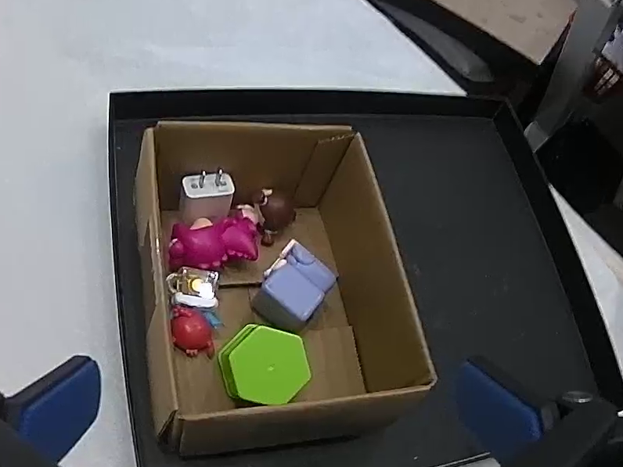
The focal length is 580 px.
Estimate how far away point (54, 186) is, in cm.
46.5
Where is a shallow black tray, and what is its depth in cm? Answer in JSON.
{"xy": [538, 250], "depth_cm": 54.8}
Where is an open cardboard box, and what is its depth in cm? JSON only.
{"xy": [390, 250], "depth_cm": 38.2}
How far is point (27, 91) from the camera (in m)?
0.52
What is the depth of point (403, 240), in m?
0.51
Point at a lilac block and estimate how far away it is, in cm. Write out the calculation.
Pixel: (293, 287)
Edges: (267, 269), (319, 310)
Apparent size = √((319 − 267)² + (310 − 269)²) = 66 px
True size ≈ 4.5 cm
Depth = focal length × true size ÷ apparent size = 580 × 4.5 ÷ 66 = 39.5 cm
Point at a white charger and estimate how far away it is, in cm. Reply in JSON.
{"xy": [207, 192], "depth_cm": 42.7}
